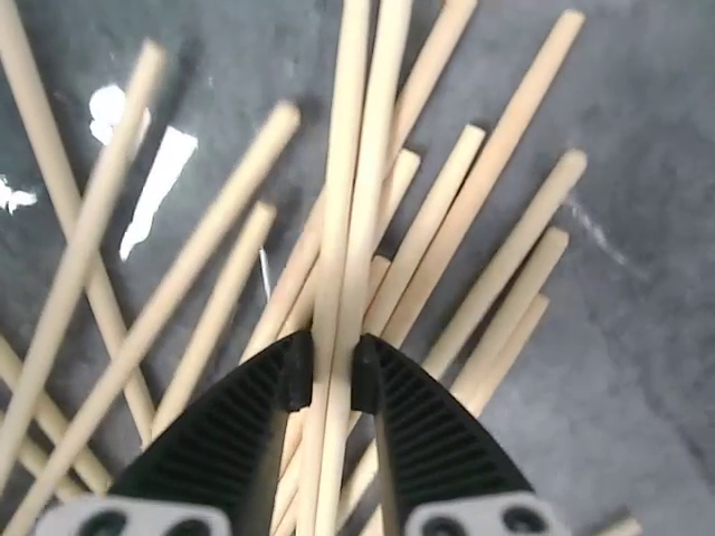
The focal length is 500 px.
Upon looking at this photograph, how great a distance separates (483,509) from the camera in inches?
2.94

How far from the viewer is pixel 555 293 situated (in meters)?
0.12

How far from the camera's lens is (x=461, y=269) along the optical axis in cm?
12.1

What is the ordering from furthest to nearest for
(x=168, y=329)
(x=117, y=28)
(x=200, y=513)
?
(x=168, y=329)
(x=117, y=28)
(x=200, y=513)

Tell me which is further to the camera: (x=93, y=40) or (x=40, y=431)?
(x=40, y=431)

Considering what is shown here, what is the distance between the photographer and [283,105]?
10.7 centimetres

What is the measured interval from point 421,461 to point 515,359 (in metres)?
0.05

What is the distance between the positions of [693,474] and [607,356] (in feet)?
0.17

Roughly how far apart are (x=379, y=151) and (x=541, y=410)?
3.31 inches

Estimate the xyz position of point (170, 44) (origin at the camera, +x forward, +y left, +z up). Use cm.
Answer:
(10.2, 4.0, 4.6)

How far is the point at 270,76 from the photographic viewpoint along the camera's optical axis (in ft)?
0.34

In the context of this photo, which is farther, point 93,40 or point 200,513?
point 93,40

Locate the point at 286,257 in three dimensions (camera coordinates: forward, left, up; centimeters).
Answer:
(12.0, 2.0, 0.3)

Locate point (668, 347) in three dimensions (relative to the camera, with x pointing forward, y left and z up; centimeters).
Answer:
(13.0, -7.7, -2.0)

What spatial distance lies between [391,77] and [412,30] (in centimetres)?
1.1

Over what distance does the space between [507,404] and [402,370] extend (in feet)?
0.14

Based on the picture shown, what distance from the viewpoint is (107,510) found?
7.0cm

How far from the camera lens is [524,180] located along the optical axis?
113 mm

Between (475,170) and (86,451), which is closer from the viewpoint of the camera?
(475,170)

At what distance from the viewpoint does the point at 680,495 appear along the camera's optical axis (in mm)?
149

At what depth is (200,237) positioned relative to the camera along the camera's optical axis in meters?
0.11

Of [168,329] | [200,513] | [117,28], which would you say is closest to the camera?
[200,513]

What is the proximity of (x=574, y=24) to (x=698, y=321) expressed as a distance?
79 millimetres
